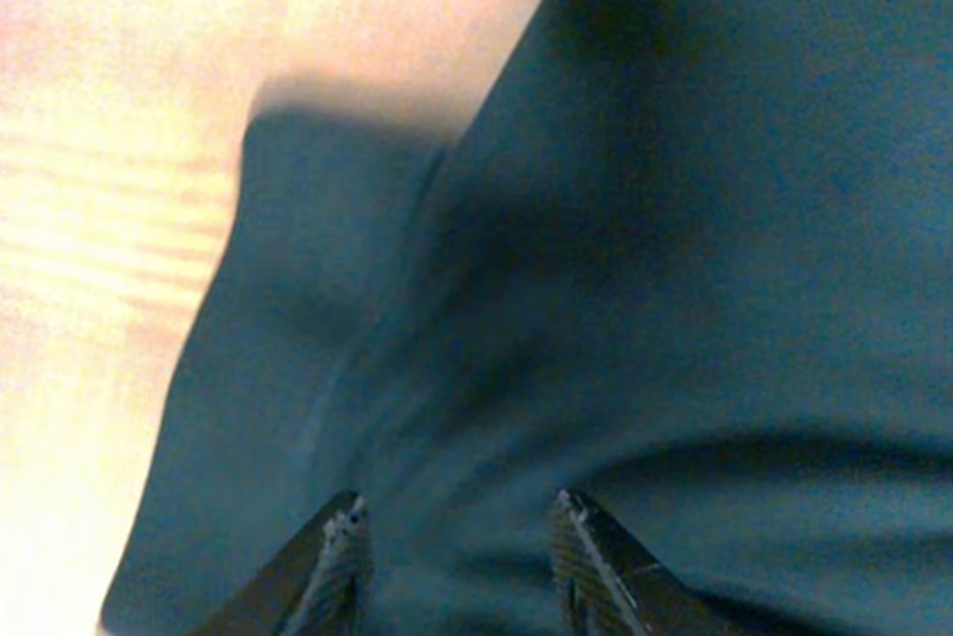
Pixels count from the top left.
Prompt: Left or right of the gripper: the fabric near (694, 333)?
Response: Right.

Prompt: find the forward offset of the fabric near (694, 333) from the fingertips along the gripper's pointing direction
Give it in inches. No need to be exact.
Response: 4 inches.

